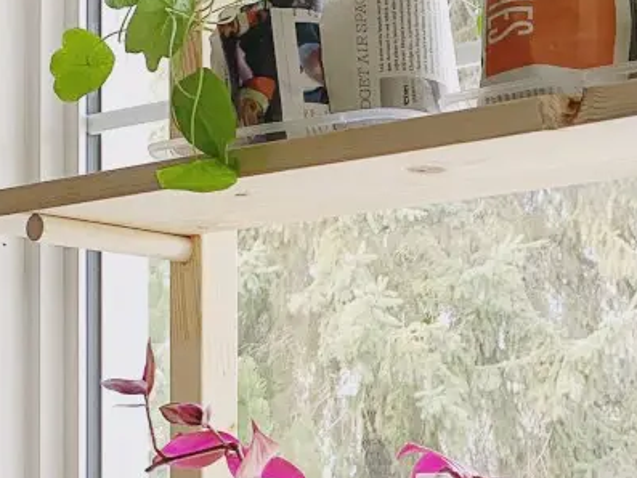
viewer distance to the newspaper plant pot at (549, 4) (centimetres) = 121.2
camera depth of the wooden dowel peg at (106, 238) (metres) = 1.459
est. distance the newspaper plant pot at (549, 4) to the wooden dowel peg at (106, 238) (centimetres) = 37.9
